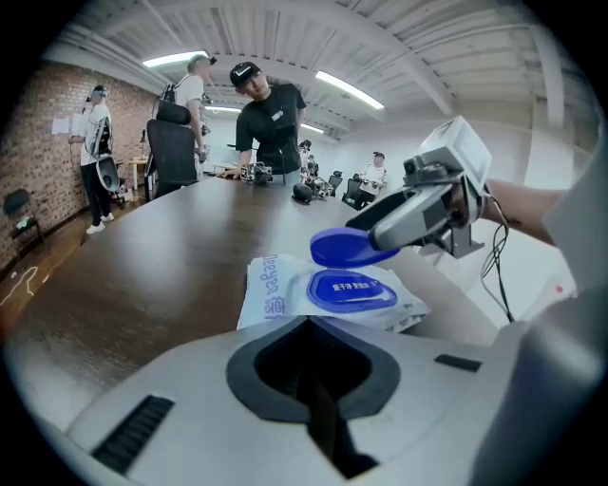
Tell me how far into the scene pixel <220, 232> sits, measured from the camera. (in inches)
Approximately 8.7 in.
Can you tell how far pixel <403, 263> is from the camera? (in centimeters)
Approximately 32.1 cm.
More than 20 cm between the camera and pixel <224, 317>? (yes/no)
No.
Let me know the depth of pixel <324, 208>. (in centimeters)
Approximately 58.0 cm.
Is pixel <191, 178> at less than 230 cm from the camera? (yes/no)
Yes.
